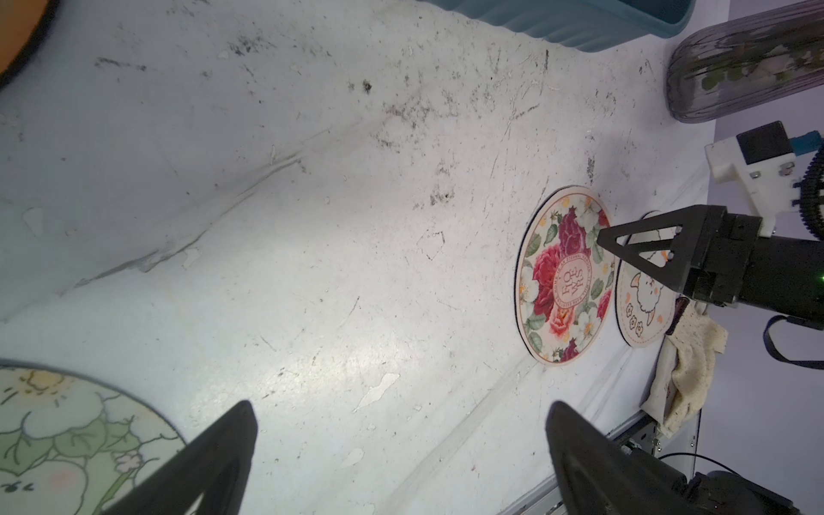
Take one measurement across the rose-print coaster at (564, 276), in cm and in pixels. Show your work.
Actual size ≈ 17.7 cm
Edge pixels: (552, 363), (578, 186)
Size in pixels = sqrt((578 - 552)^2 + (363 - 186)^2) = 179 px
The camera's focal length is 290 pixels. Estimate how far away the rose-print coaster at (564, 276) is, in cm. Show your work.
Depth = focal length * actual size / size in pixels = 290 * 17.7 / 179 = 28.7 cm
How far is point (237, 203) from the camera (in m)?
0.16
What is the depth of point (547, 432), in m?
0.10
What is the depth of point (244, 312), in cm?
16.2
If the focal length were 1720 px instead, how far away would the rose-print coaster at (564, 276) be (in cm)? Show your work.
Depth = focal length * actual size / size in pixels = 1720 * 17.7 / 179 = 170.1 cm
